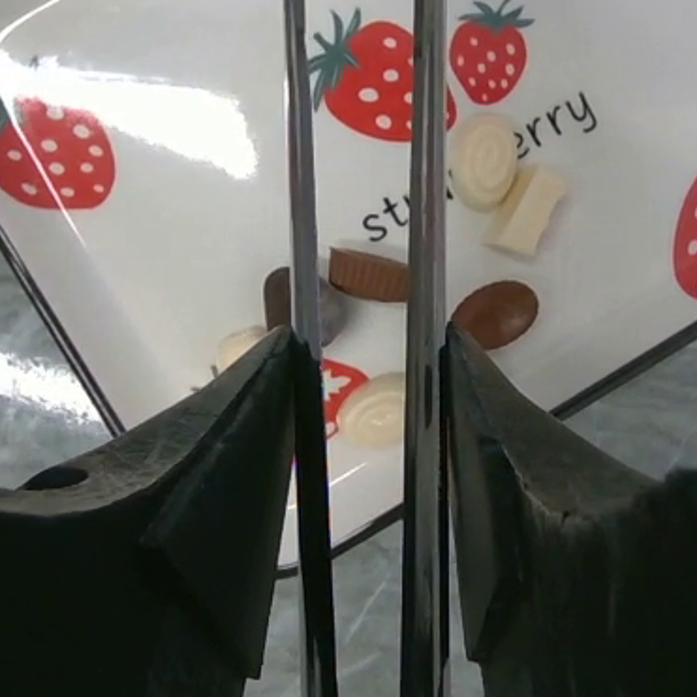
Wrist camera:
In this photo, the way the white strawberry tray at <684, 34> must go, left or right, to reach the chocolate at <500, 310> is left.
the on-screen vertical direction for getting the chocolate at <500, 310> to the white strawberry tray at <684, 34> is up
